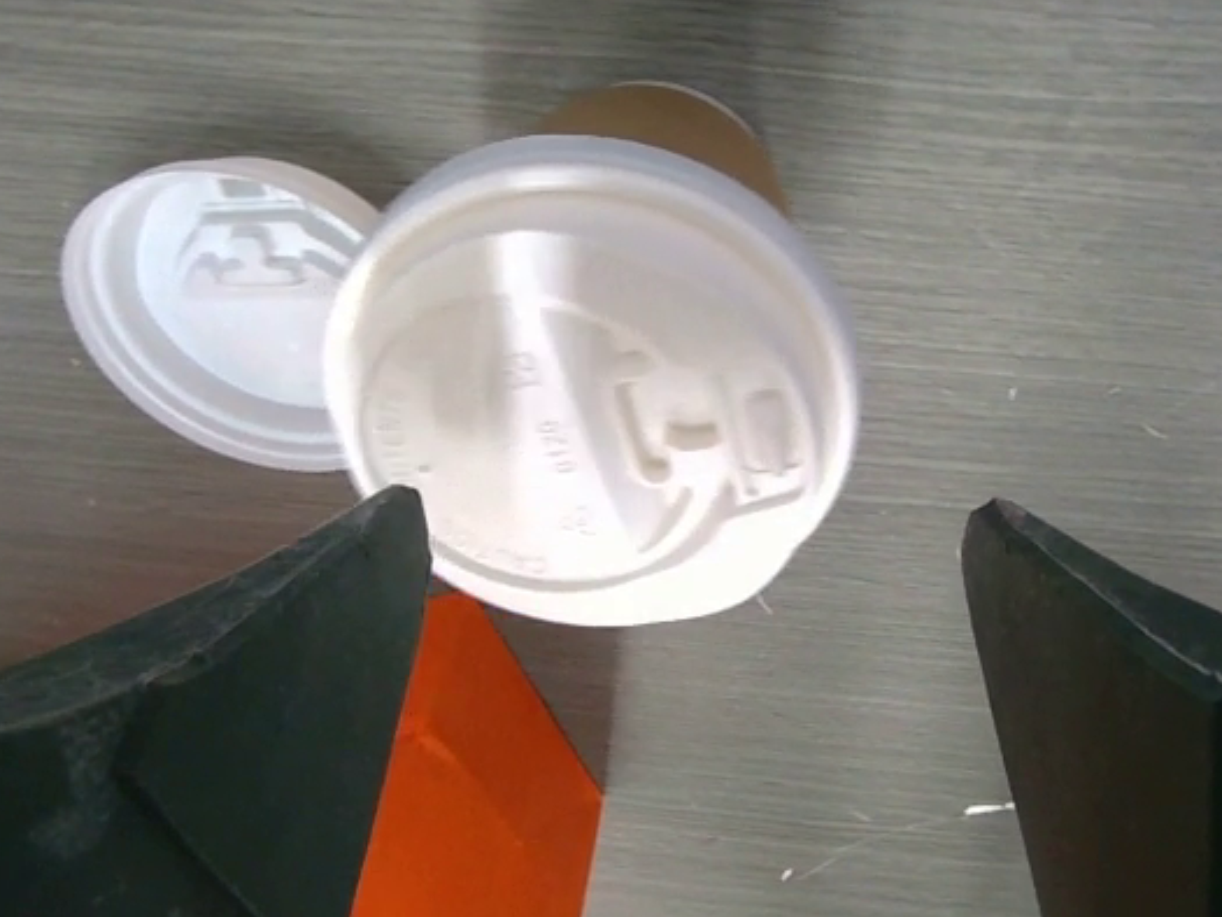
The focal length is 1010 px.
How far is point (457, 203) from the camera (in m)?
0.14
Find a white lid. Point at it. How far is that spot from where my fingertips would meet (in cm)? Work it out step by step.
Where the fingertips would meet: at (693, 512), depth ≈ 14.9 cm
White lid: at (592, 364), depth ≈ 14.7 cm
Forward = object depth − fingertip depth = 14.7 − 14.9 = -0.2 cm
Right of the fingertips ≈ -1.5 cm
Down from the fingertips ≈ -2.2 cm
Distance = √(forward² + right² + down²) = √((-0.2)² + (-1.5)² + (-2.2)²) = 2.7 cm
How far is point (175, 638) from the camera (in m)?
0.09
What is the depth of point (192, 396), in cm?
27.1
